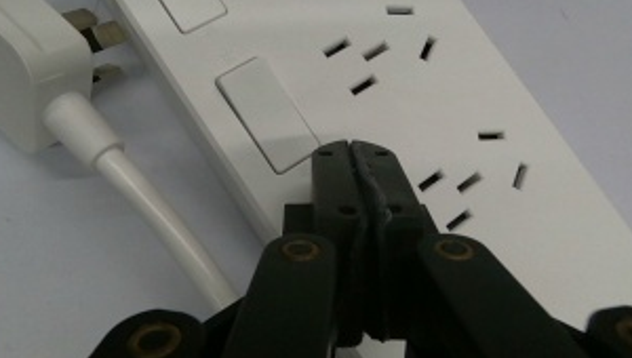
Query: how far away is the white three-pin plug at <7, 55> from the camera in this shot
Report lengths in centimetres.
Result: 9.9 cm
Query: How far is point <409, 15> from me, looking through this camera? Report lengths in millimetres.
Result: 132 mm
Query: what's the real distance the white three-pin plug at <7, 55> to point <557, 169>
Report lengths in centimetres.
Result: 14.1 cm
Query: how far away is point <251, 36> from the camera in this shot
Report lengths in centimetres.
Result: 12.2 cm
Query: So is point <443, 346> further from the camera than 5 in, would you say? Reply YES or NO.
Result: NO
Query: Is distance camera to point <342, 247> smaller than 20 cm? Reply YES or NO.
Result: YES
